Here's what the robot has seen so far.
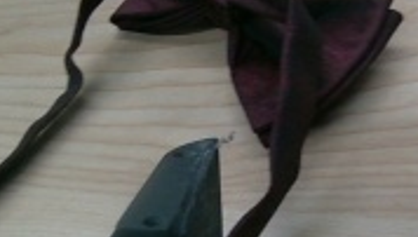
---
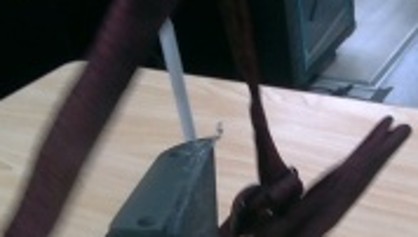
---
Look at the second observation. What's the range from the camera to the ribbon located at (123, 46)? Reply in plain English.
The ribbon located at (123, 46) sits about 131 millimetres away.
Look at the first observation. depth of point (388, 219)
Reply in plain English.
It's roughly 124 millimetres from the lens.
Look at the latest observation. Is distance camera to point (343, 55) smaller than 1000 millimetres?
no
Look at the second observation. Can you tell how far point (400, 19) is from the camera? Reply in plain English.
Close to 2298 millimetres.
